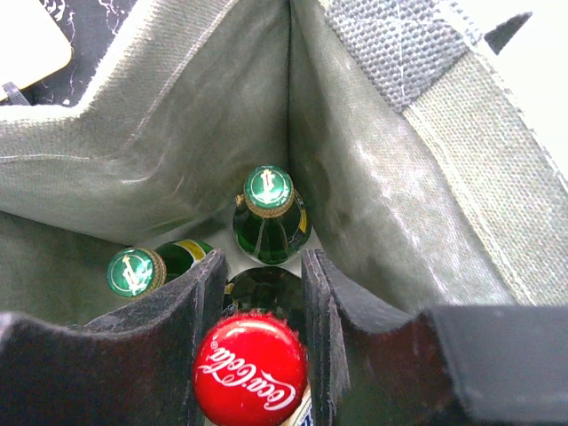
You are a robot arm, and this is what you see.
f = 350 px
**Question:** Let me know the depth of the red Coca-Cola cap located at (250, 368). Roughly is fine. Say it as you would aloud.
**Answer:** nine centimetres

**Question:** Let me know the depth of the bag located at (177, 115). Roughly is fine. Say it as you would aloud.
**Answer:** twelve centimetres

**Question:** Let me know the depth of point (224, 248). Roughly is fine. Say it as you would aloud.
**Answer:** thirty-six centimetres

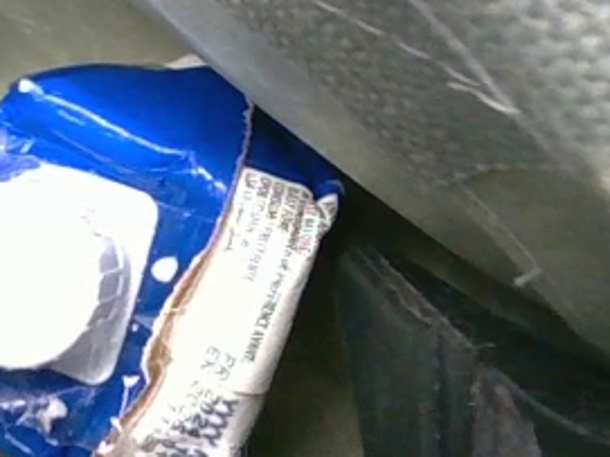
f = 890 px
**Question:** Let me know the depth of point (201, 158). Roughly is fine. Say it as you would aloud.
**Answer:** fourteen centimetres

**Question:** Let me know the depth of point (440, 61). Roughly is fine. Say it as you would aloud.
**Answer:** seven centimetres

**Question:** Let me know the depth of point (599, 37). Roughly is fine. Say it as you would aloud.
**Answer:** seven centimetres

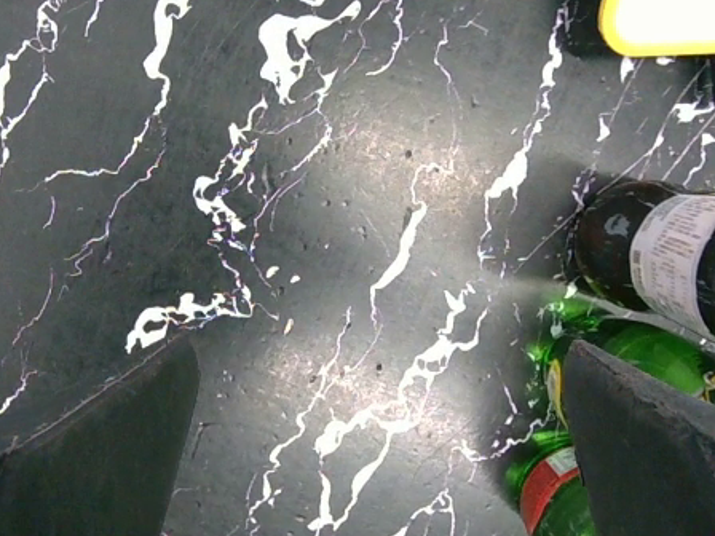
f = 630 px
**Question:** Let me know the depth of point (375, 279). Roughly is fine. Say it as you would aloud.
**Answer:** thirty-one centimetres

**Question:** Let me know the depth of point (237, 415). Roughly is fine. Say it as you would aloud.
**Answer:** thirty-two centimetres

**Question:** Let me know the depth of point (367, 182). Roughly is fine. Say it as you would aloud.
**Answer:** thirty centimetres

